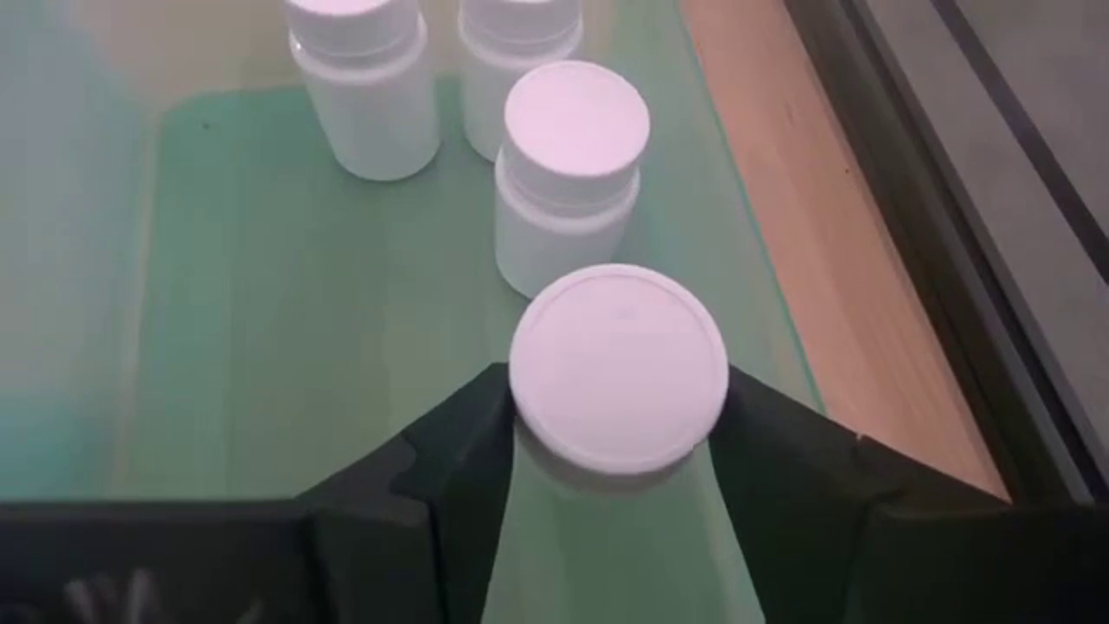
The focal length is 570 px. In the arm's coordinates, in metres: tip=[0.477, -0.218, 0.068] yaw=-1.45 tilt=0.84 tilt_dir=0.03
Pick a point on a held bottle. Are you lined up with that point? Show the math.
Held bottle: at (617, 368)
Spot straight below the gripper: (606, 406)
Gap right in the image ≈ -0.002 m
Gap up in the image ≈ 0.001 m
Image right, in the arm's axes = (cos(yaw), sin(yaw)) = (cos(-1.45), sin(-1.45)) = (0.121, -0.993)
Image up, in the arm's axes = (-sin(yaw), cos(yaw)) = (0.993, 0.121)
Move = gap right * image right + gap up * image up = -0.002 * (0.121, -0.993) + 0.001 * (0.993, 0.121) = (0.001, 0.002) m
New position = tip + move = (0.477, -0.218) + (0.001, 0.002) = (0.478, -0.216) m
Length of the move = sqrt(0.001^2 + 0.002^2) = 0.002 m
Lined up (within 0.02 m)? 0.002 < 0.02, so yes
